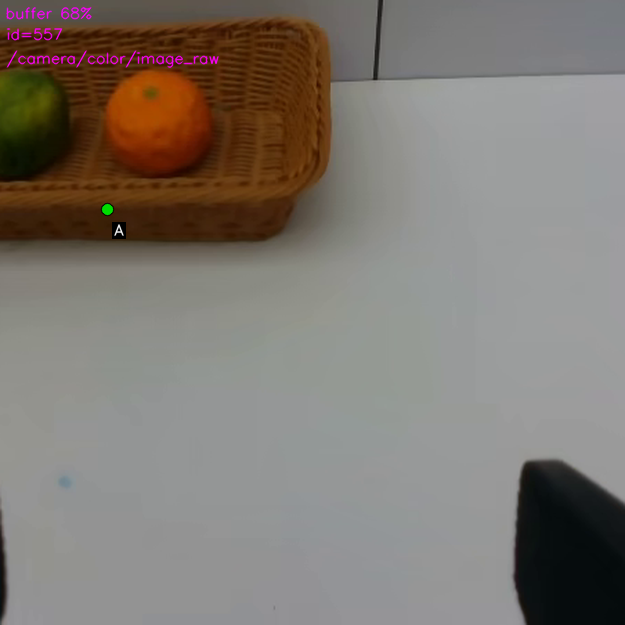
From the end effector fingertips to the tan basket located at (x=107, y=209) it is 41.1 centimetres.
